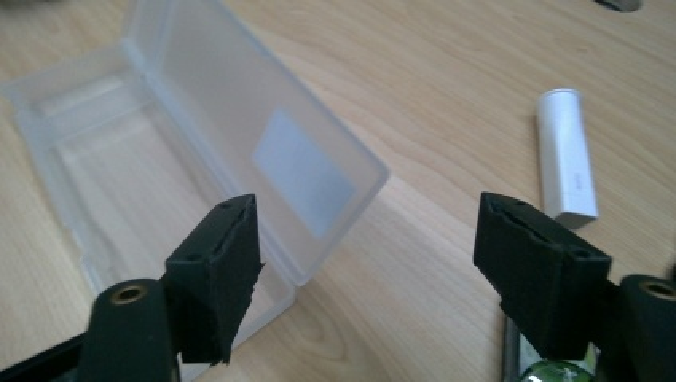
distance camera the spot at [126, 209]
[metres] 0.191 metres
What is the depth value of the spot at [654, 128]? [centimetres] 24.2 centimetres
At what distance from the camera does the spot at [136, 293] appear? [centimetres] 6.5 centimetres
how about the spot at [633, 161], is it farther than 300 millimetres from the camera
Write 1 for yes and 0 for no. 0
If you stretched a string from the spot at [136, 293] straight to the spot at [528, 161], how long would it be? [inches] 9.0 inches
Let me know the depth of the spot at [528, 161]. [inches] 8.7 inches
